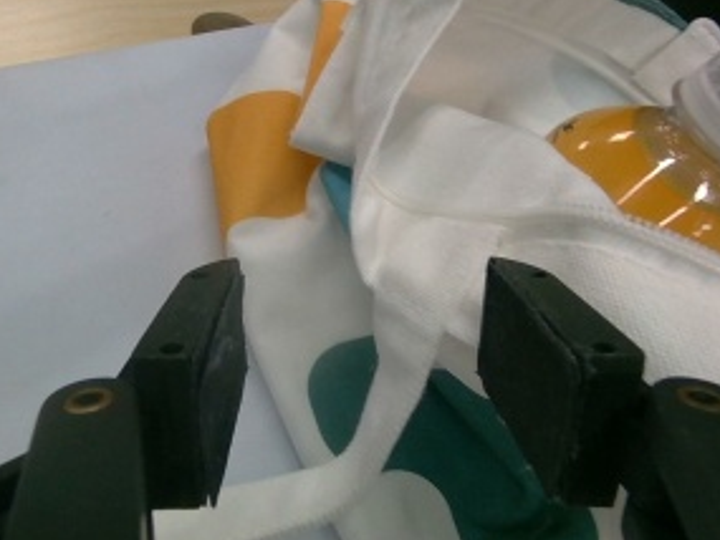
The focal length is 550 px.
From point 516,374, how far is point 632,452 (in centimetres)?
2.0

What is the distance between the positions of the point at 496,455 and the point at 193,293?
0.470 feet

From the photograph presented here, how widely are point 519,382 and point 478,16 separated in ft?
0.577

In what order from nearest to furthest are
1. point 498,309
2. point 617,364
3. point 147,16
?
point 617,364
point 498,309
point 147,16

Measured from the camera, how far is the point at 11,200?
0.212m

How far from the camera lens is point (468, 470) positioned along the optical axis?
20.0cm

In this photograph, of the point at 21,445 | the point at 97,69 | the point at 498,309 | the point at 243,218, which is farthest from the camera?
the point at 97,69

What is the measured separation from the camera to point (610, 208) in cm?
12.9

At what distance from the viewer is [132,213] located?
0.231m

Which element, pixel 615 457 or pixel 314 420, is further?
pixel 314 420

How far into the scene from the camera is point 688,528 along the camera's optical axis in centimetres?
5.8

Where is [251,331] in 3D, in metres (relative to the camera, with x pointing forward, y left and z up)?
(0.208, 0.042, -0.024)

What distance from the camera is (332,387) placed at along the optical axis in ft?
0.671

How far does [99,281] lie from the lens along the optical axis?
8.28 inches

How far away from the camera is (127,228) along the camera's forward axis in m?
0.227

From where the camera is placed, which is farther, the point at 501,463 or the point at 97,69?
the point at 97,69

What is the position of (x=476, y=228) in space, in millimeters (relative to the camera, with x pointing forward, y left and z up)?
(141, -29, 10)

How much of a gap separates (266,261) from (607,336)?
15.1 centimetres

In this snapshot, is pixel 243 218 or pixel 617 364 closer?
pixel 617 364

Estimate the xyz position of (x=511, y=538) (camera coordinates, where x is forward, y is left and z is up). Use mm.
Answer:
(193, -52, -93)

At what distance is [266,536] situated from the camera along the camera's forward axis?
0.620ft

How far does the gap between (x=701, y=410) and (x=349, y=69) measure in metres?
0.159

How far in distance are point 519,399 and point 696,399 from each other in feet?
0.080
